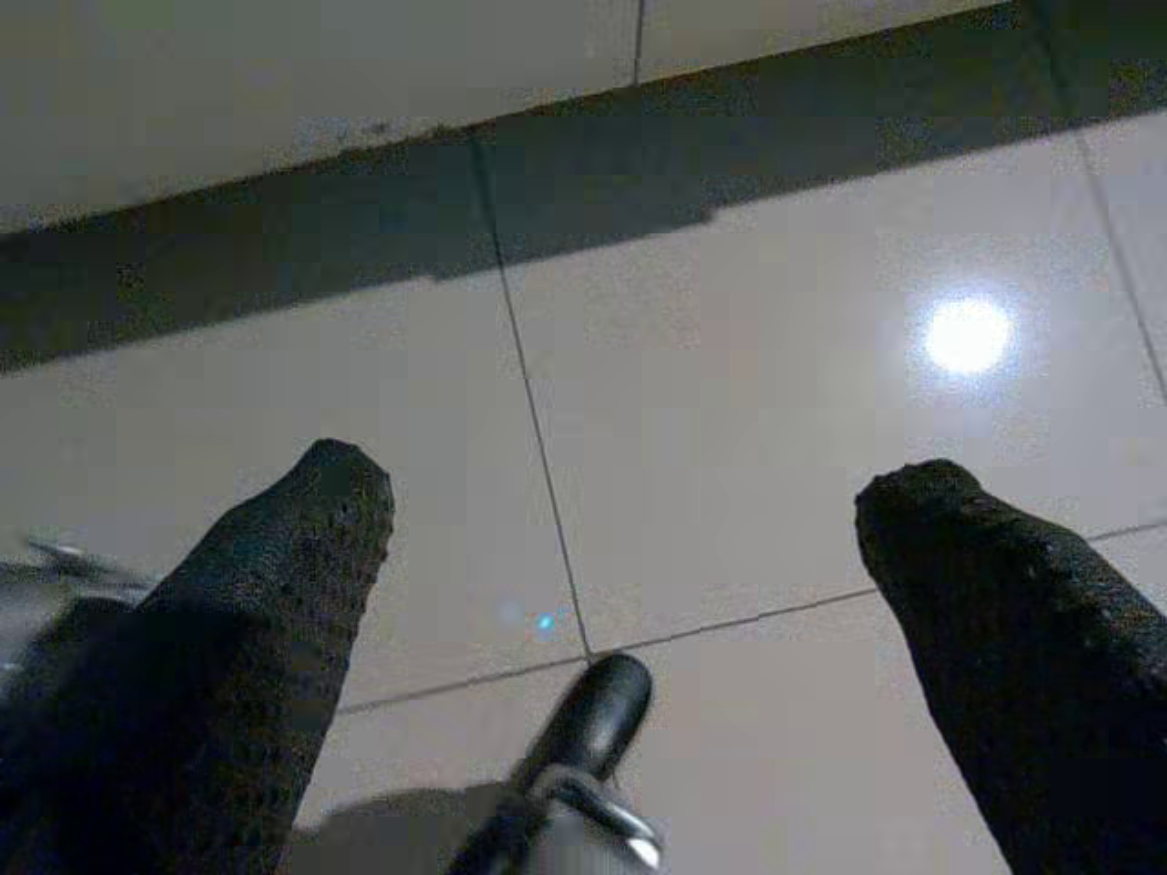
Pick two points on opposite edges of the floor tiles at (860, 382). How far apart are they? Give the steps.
Physical size ≈ 56.7 cm
Endpoints: (549, 456), (1135, 318)
Apparent size = √((1135 - 549)² + (456 - 318)²) = 602 px
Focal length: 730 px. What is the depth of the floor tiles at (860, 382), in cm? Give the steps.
Distance from the camera = focal length · physical size / apparent size = 730 · 56.7 / 602 = 68.8 cm
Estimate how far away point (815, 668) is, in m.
0.624
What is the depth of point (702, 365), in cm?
67.4
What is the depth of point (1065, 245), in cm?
69.6
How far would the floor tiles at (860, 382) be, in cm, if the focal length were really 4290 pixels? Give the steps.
Distance from the camera = focal length · physical size / apparent size = 4290 · 56.7 / 602 = 404.1 cm
